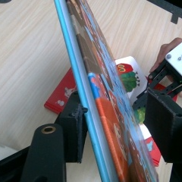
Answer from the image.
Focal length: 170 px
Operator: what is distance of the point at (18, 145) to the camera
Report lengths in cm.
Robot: 29.2cm
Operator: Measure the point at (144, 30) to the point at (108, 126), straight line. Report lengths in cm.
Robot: 44.3cm
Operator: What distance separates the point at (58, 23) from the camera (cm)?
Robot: 41.5cm
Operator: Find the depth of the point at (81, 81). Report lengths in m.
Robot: 0.085m
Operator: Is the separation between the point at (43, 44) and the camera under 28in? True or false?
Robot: true
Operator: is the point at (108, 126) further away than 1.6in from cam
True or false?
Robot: true
